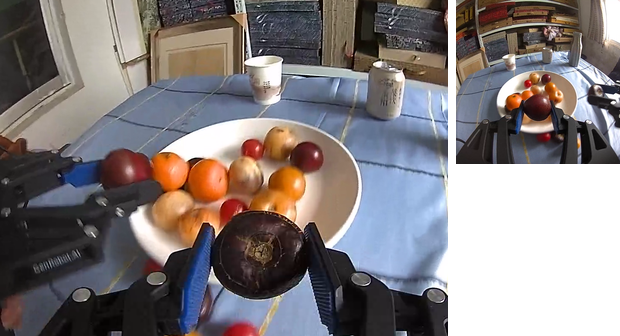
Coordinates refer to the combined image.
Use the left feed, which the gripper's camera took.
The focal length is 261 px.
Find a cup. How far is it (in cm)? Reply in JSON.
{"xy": [266, 78], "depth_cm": 46.2}
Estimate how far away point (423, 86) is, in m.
1.047
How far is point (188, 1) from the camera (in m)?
1.322
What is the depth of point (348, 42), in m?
1.154
